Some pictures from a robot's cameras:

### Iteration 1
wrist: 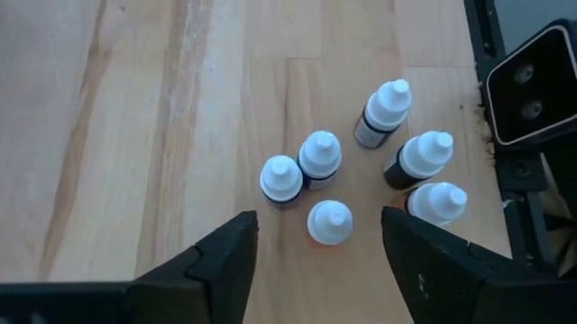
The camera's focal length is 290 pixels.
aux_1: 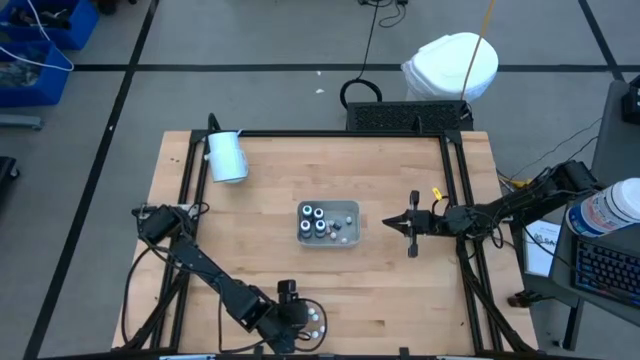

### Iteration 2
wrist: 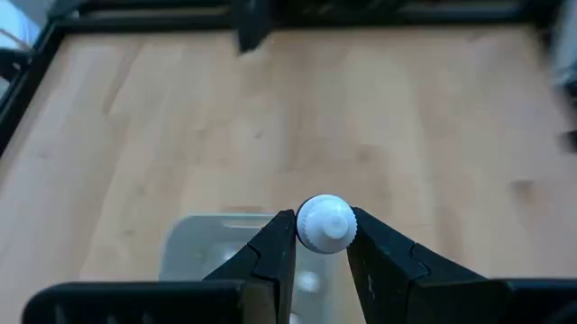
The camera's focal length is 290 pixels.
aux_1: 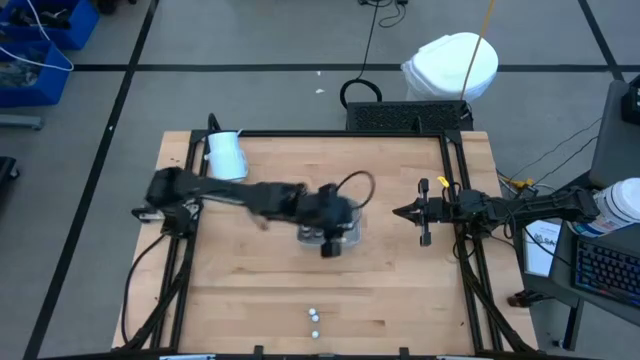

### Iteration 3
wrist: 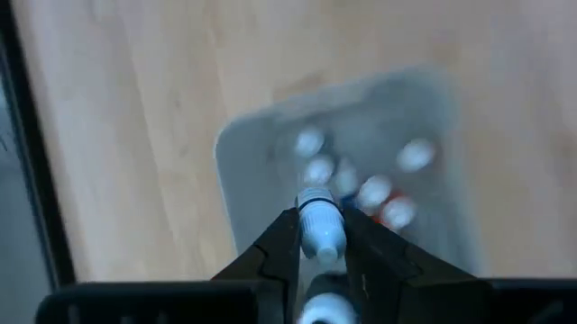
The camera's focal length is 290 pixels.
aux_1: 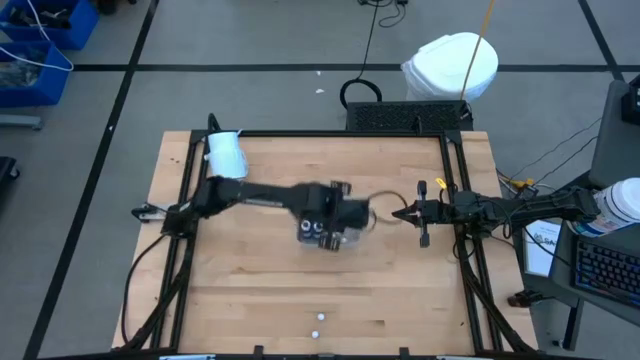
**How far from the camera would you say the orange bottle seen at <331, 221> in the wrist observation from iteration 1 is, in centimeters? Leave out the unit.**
10.3

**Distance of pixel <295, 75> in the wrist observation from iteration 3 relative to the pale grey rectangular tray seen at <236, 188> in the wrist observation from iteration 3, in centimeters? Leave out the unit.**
11.4

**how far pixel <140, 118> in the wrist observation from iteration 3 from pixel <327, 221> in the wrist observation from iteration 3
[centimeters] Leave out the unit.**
27.7

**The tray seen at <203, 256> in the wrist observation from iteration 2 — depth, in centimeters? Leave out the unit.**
27.0

